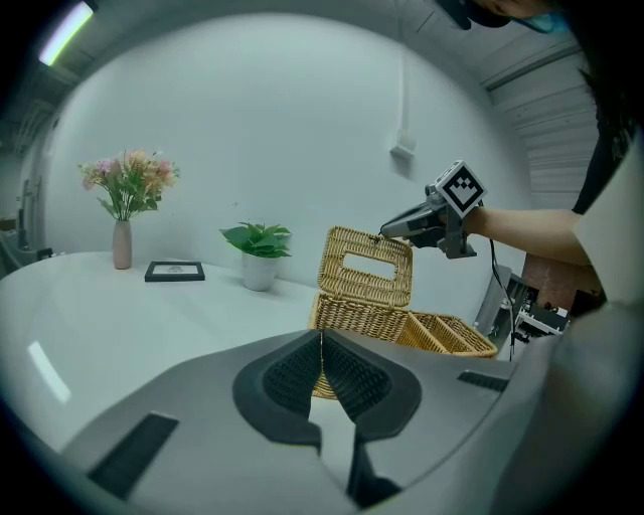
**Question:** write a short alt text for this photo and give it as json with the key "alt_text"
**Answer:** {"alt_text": "a wrist-camera view of a white table with a wicker basket, a leafy potted plant, a dark frame and a vase of flowers"}

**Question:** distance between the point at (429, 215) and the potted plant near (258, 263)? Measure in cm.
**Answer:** 38.6

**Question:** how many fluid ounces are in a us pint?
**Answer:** 16 fluid ounces

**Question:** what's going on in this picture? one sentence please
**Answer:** someone is using a hand-held gripper at the raised lid of a wicker basket on a white table, with a potted plant, a dark frame and a vase of flowers nearby, seen from above another gripper's jaws.

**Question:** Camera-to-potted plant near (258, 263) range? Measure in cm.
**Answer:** 36.6

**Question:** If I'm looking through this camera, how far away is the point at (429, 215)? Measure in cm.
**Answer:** 23.1

